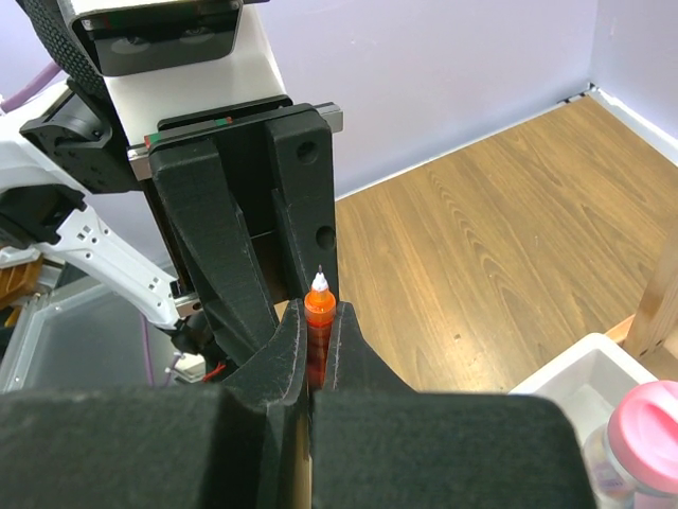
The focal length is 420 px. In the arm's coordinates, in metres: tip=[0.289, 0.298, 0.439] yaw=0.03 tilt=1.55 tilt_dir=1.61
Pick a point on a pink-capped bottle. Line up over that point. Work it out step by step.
Pink-capped bottle: pixel (631, 451)
Going straight down, the gripper lands at: (456, 500)
Error right in the picture ≈ 0.105 m
Error up in the picture ≈ -0.031 m, ignoring height (the point only appears above the landing spot because of the viewpoint)
Picture right, in the arm's axes = (cos(yaw), sin(yaw)) = (cos(0.03), sin(0.03)) = (1.000, 0.030)
Picture up, in the arm's axes = (-sin(yaw), cos(yaw)) = (-0.030, 1.000)
Move = error right × picture right + error up × picture up = 0.105 × (1.000, 0.030) + (-0.031) × (-0.030, 1.000) = (0.106, -0.028) m
Target = tip + move = (0.289, 0.298) + (0.106, -0.028) = (0.395, 0.270) m
Length of the move = √(0.106² + (-0.028)²) = 0.110 m
Lined up to begin with (within 0.02 m)? 0.110 ≥ 0.02, so no
